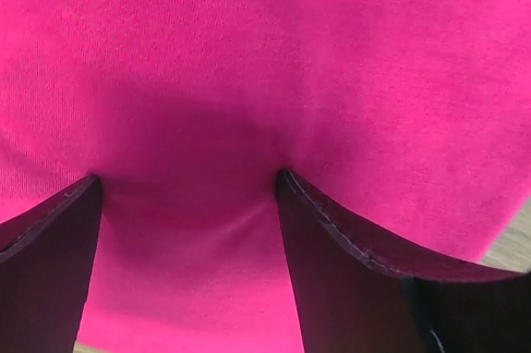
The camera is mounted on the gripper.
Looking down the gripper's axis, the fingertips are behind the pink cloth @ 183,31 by 2.3 cm.
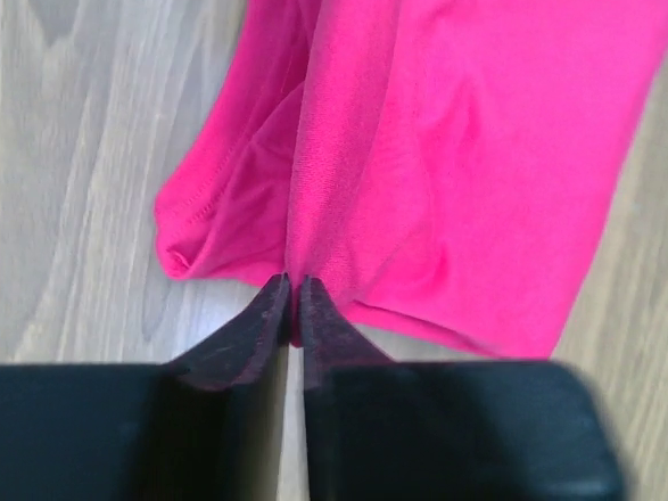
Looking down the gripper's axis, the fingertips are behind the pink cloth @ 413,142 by 8.7 cm.
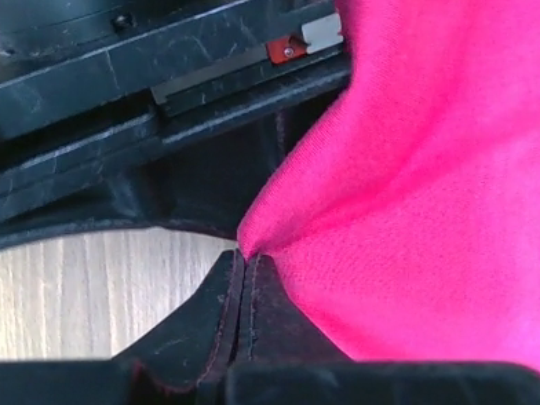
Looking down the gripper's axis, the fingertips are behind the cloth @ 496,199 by 2.9 cm.
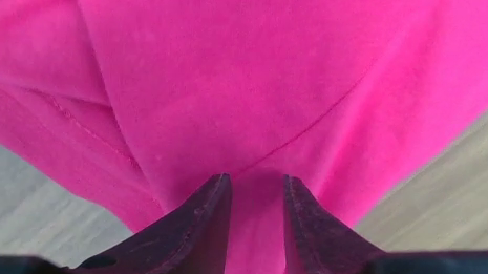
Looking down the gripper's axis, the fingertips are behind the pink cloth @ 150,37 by 3.4 cm.
